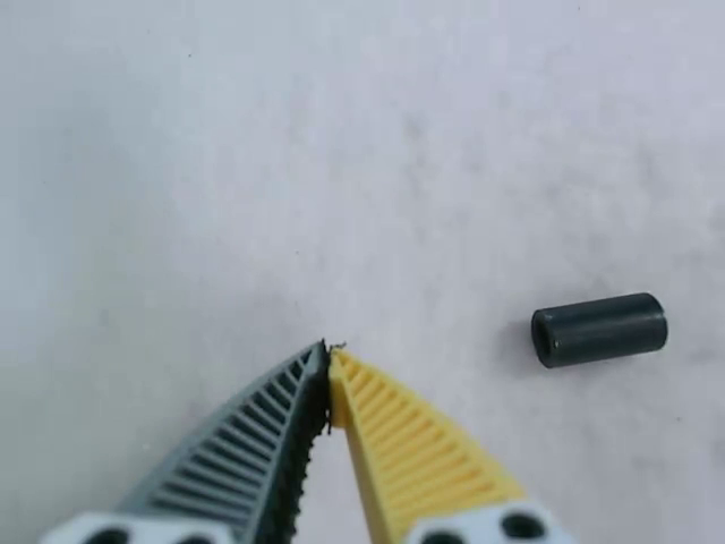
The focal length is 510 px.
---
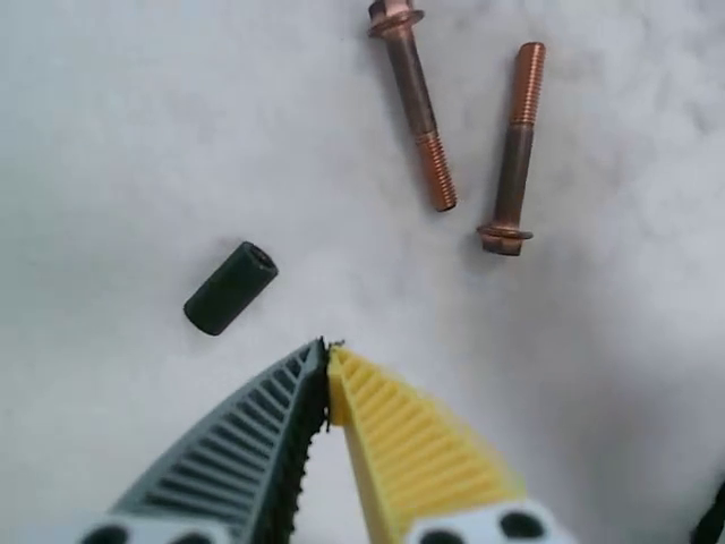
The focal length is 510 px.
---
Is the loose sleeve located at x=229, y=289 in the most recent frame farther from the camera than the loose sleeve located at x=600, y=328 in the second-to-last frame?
yes
